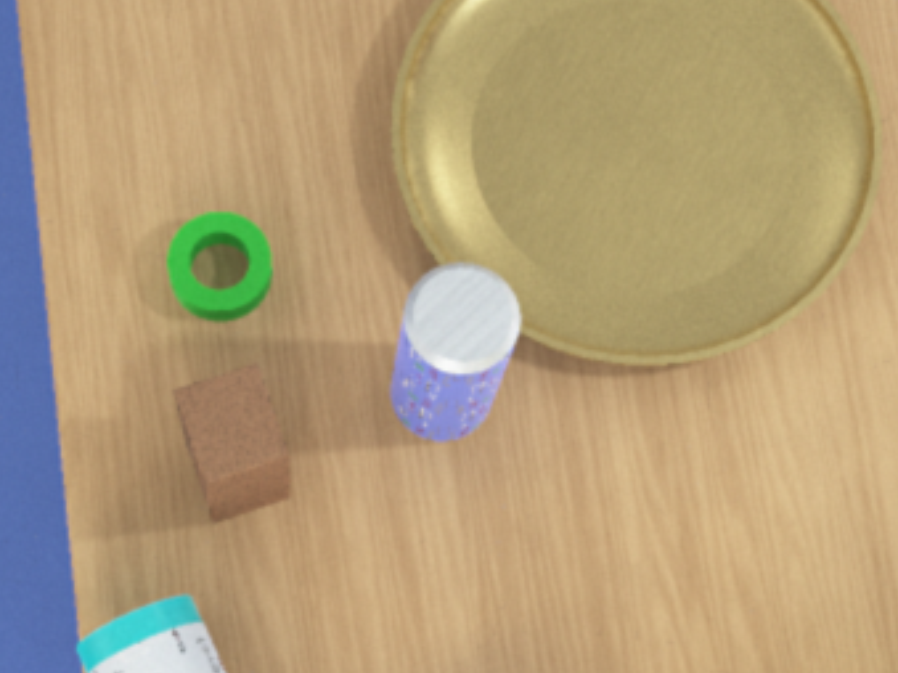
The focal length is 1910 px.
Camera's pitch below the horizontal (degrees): 72 deg
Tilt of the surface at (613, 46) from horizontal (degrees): 0 deg
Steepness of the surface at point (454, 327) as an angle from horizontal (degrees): 0 deg
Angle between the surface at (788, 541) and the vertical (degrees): 90 deg
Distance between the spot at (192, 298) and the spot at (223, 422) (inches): 5 in
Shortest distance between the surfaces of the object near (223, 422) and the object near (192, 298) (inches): 2 in
